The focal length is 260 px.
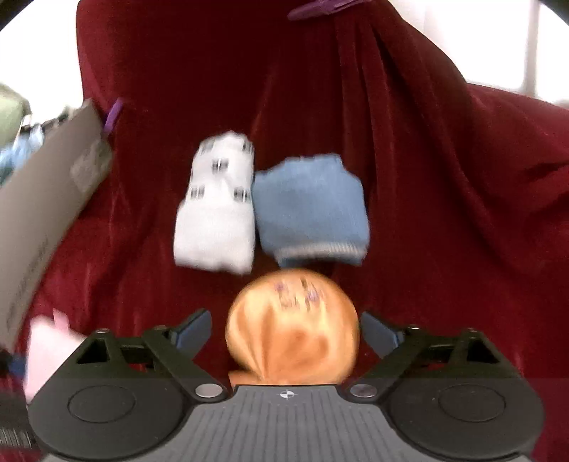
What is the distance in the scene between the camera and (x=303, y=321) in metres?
0.113

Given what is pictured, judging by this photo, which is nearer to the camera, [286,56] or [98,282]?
[286,56]

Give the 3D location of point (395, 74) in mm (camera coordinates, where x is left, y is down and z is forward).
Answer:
(-82, -127, 150)

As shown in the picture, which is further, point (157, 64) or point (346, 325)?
point (157, 64)

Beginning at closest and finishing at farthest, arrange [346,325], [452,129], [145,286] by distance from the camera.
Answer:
[346,325], [452,129], [145,286]

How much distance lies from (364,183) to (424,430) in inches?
6.57

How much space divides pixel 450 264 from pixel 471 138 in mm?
101

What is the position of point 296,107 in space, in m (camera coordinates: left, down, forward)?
(-0.010, -0.106, 0.179)

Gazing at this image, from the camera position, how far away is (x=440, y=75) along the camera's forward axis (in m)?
0.137

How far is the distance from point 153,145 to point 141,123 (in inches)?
1.14

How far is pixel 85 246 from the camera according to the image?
233 mm

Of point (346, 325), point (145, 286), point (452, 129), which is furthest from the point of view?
point (145, 286)

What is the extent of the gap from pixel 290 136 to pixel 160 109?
0.424 feet

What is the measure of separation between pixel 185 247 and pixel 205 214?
0.091 feet

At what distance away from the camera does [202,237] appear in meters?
0.163

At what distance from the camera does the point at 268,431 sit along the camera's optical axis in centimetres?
4.4

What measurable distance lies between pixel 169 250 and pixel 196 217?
0.216 feet

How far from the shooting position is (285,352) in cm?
10.8

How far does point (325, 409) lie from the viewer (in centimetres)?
5.1

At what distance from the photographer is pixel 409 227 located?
180mm

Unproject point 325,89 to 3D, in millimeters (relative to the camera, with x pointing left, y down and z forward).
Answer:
(-31, -117, 168)

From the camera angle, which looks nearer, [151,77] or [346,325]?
[346,325]

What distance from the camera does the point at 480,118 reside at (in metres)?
0.141
